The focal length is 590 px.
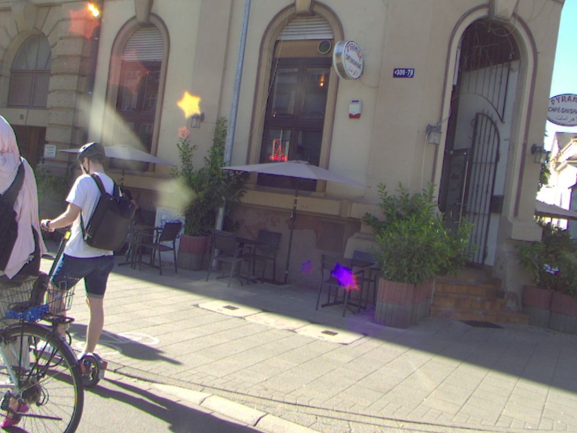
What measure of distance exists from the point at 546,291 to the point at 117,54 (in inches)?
397

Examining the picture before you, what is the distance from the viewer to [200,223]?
36.4 feet

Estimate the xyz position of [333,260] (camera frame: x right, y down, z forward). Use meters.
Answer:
(0.63, 0.61, 8.61)

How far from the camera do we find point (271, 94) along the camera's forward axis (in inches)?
454

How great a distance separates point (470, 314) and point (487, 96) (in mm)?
4162

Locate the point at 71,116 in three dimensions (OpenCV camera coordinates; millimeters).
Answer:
(-5197, -2308, 13664)

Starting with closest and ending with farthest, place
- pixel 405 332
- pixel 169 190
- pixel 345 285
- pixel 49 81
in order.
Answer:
pixel 405 332
pixel 345 285
pixel 169 190
pixel 49 81

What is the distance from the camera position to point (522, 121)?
35.1 ft

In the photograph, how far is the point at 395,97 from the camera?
10104 mm

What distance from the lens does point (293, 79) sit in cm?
1264

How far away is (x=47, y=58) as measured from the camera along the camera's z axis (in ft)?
48.4

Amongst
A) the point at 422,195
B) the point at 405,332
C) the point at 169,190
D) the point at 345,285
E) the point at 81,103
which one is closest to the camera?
the point at 405,332

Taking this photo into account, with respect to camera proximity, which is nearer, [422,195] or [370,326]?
[370,326]

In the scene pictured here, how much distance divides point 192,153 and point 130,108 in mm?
3515

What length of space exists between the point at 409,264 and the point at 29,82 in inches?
458

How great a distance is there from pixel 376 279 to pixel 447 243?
140 centimetres

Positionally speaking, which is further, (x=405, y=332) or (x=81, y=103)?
(x=81, y=103)

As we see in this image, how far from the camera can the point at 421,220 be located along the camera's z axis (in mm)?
9413

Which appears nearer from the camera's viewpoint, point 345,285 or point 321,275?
point 345,285

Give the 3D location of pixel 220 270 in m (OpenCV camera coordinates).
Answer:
(-1.34, 1.02, 11.39)

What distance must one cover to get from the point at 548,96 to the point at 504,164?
4.50ft

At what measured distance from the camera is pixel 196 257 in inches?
428

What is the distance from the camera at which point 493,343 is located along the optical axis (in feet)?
27.5
